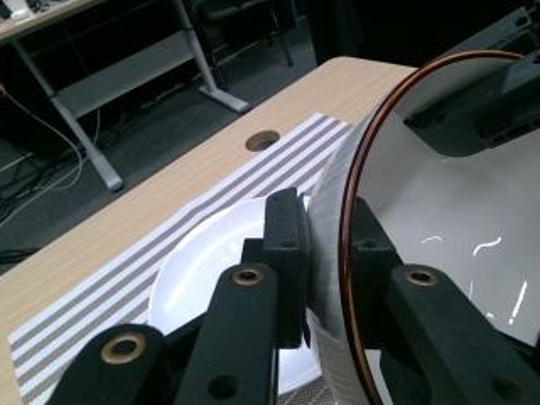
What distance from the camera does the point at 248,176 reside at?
0.458 metres

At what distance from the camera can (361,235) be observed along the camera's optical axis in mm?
73

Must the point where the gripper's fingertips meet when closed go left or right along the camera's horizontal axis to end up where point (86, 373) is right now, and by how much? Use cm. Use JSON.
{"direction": "left", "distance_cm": 3.8}

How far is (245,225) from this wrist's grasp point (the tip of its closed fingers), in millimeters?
271

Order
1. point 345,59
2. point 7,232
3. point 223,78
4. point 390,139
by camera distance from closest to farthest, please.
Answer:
point 390,139, point 345,59, point 7,232, point 223,78

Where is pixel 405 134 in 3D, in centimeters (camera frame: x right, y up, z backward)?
(4.3, 2.2, -11.5)

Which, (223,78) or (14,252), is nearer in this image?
(14,252)

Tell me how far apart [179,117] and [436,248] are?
6.955 ft

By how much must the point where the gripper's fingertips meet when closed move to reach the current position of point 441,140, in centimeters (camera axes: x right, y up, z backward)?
(3.5, 2.5, 1.1)

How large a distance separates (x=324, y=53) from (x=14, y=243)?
1600mm

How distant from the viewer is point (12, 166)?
6.538ft

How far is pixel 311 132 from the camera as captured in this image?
491 mm

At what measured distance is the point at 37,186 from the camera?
1923 mm

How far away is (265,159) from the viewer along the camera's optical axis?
0.474m

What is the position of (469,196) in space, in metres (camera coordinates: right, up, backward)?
(0.074, 0.002, -0.133)

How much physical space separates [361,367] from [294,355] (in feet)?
0.740

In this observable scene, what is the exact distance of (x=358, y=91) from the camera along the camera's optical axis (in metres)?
0.538

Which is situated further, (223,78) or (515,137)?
(223,78)

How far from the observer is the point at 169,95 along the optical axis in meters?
2.359

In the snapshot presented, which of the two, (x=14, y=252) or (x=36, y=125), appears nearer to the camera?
(x=14, y=252)

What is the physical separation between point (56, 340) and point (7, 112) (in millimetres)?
1803

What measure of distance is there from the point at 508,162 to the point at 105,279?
38.4 cm

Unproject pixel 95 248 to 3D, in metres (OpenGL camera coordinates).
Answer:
(-0.205, -0.055, -0.436)

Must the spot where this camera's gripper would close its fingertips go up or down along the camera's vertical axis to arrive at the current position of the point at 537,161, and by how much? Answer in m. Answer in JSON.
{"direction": "up", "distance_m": 0.023}

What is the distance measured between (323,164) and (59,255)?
1.096 feet

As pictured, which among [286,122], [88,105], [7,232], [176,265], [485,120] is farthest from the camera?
[88,105]

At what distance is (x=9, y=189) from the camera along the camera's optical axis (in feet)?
6.484
